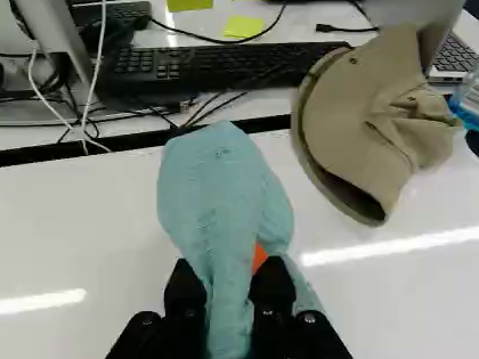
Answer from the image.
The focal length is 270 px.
### What would you say the width of the tan hat is?
218 millimetres

### For this photo, is the green towel or the keyboard at 188,70 closer to the camera?
the green towel

### Please compute the straight-line distance between the keyboard at 188,70 and the tan hat at 371,124.
274 millimetres

